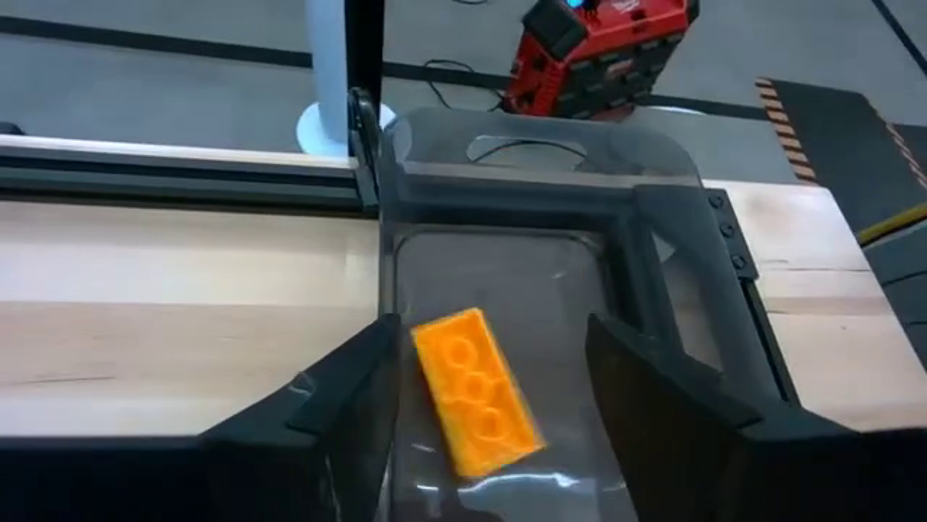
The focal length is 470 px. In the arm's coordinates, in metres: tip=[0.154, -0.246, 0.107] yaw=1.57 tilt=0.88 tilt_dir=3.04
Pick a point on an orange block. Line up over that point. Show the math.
Orange block: at (475, 390)
Going straight down, the gripper lands at: (459, 414)
Error right in the image ≈ 0.006 m
Error up in the image ≈ 0.010 m
Image right, in the arm's axes = (cos(yaw), sin(yaw)) = (cos(1.57), sin(1.57)) = (0.001, 1.000)
Image up, in the arm's axes = (-sin(yaw), cos(yaw)) = (-1.000, 0.001)
Move = error right × image right + error up × image up = 0.006 × (0.001, 1.000) + 0.010 × (-1.000, 0.001) = (-0.010, 0.006) m
New position = tip + move = (0.154, -0.246) + (-0.010, 0.006) = (0.144, -0.240) m
Distance to move = √((-0.010)² + 0.006²) = 0.012 m
Lined up before moving (within 0.02 m)? 0.012 < 0.02, so yes
